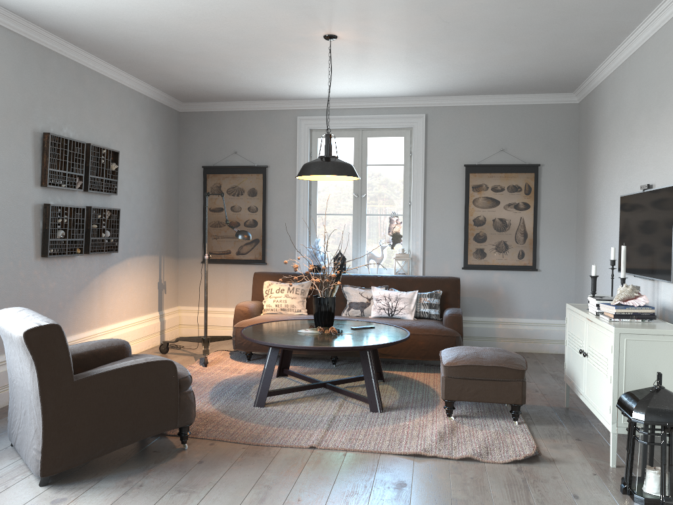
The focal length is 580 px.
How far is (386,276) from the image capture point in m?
5.94

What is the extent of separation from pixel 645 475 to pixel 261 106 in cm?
530

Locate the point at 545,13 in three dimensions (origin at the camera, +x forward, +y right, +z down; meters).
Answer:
(3.91, 1.40, -1.58)

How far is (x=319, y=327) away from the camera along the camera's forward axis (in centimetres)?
437

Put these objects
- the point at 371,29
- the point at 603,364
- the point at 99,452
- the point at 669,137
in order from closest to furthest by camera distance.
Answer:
the point at 99,452 < the point at 603,364 < the point at 669,137 < the point at 371,29

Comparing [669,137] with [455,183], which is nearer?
[669,137]

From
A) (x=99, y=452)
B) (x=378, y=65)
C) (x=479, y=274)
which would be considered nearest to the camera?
(x=99, y=452)

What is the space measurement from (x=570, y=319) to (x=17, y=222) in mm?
4030

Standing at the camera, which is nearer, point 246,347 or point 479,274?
point 246,347

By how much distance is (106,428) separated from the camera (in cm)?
296

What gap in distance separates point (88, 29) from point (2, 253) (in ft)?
5.77

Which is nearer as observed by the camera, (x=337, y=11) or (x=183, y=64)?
(x=337, y=11)

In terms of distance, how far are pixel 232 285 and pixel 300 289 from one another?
4.14 ft

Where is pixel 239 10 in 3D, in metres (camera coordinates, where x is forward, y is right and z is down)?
(3.94, -0.66, -1.61)

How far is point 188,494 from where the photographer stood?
9.04 ft

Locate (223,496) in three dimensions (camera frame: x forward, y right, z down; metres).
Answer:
(2.73, -0.53, 1.16)

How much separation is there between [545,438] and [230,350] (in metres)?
3.51

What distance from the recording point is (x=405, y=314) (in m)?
5.52

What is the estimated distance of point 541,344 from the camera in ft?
20.4

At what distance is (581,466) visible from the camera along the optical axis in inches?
124

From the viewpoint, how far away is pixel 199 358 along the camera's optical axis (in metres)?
5.73

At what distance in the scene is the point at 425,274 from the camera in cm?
644

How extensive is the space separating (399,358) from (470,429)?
4.98ft
